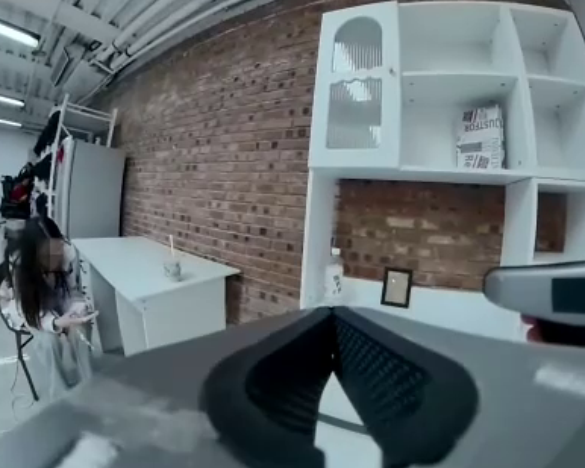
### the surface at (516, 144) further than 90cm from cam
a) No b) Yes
a)

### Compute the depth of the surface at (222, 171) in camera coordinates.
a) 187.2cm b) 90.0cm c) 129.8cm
c)

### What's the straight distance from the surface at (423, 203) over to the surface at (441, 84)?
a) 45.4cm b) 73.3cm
a)

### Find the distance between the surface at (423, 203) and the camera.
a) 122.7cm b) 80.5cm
b)

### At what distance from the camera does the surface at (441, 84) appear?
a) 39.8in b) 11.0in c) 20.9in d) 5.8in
c)

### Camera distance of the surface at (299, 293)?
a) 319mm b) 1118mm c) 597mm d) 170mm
b)

